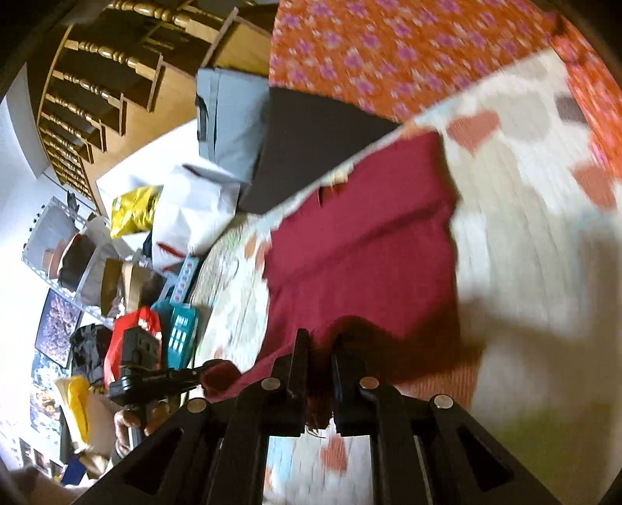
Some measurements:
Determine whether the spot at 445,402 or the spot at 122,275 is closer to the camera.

The spot at 445,402 is closest.

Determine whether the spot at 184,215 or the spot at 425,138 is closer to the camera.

The spot at 425,138 is closest.

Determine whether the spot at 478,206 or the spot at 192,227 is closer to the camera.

The spot at 478,206 is closest.

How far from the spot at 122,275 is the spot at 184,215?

22.7 inches

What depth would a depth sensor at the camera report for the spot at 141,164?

35.0 inches.

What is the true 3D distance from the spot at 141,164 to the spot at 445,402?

Estimated: 54.1 inches.

